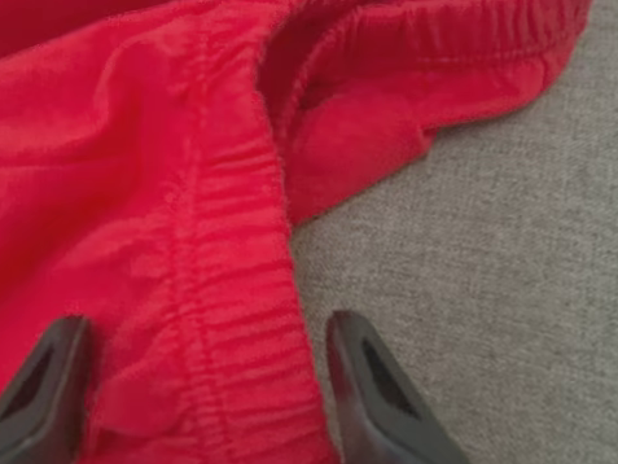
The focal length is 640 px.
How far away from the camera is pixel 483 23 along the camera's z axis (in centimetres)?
13.6

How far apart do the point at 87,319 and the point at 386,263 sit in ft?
0.20

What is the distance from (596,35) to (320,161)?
3.11 inches

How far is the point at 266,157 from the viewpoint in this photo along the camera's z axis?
0.10 meters

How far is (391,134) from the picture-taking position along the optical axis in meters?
0.14

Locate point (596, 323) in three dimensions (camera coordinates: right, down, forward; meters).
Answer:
(0.052, 0.017, 0.123)

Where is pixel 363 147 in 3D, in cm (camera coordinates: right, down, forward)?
(1.1, -1.8, 13.6)

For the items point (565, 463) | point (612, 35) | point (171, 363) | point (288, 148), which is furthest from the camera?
point (612, 35)

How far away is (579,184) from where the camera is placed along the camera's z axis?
0.14 meters

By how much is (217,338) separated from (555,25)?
0.327 feet

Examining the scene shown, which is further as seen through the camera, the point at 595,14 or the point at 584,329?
the point at 595,14

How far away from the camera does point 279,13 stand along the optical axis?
0.371 ft

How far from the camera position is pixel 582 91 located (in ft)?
0.50

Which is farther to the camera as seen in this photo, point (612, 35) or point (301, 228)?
point (612, 35)

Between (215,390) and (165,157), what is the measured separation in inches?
1.58

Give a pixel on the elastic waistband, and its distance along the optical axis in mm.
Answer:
[242, 359], 91 mm

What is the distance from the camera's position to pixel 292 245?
0.14 m

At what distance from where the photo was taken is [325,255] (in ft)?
0.44
